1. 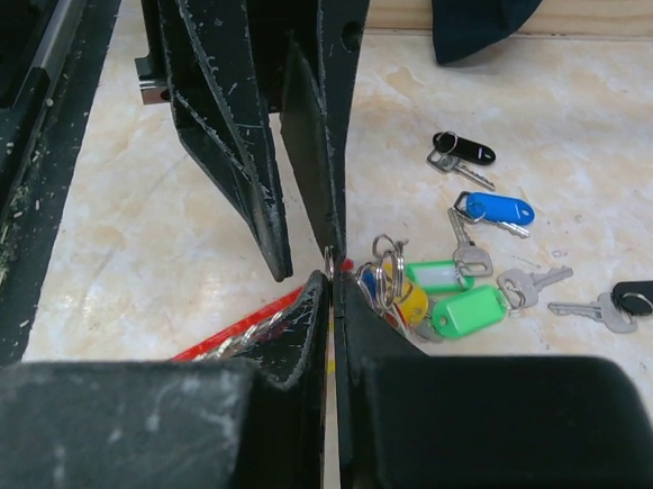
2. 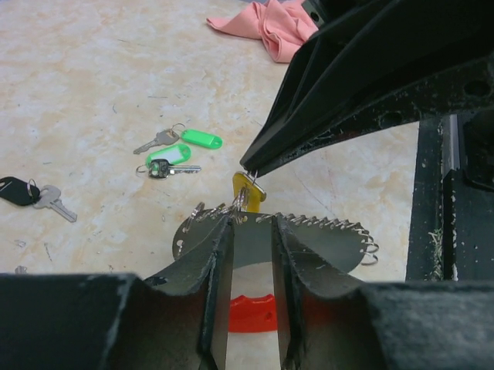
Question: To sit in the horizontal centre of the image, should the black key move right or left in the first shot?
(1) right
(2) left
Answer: 2

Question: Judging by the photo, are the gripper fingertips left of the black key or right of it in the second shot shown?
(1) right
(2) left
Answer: 1

